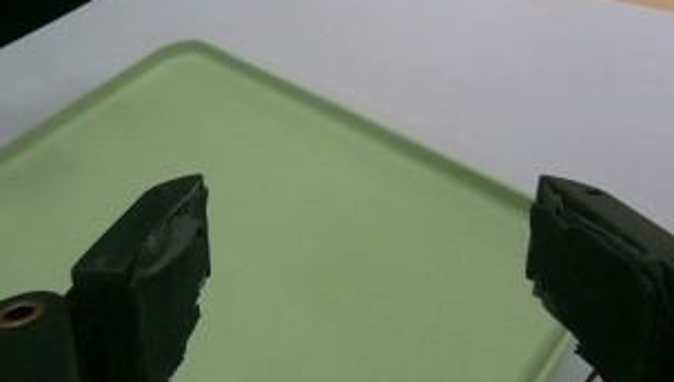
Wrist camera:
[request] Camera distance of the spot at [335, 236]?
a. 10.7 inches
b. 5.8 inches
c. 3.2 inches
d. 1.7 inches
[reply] a.
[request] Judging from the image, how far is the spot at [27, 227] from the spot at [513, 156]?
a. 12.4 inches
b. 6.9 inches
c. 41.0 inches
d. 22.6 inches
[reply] a.
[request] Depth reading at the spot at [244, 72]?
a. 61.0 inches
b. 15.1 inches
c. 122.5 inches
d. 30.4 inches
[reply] b.
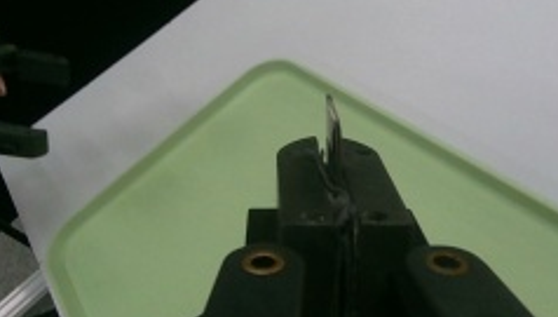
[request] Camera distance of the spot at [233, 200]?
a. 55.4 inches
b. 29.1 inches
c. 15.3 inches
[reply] c.
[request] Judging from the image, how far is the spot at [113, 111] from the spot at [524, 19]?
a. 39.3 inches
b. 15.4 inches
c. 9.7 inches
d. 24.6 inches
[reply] b.
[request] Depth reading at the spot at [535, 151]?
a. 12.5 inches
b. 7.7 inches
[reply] a.
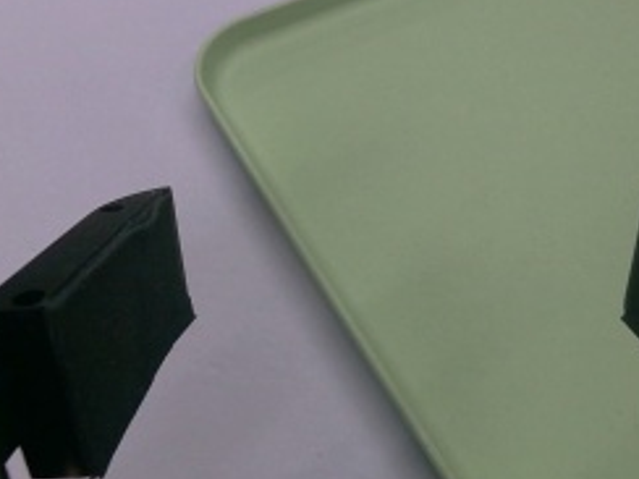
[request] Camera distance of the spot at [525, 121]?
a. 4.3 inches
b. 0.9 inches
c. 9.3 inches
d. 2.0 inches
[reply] c.
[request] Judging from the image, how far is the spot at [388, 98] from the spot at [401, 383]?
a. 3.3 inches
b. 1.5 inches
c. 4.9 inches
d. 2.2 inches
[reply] c.
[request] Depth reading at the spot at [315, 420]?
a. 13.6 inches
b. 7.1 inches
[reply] b.
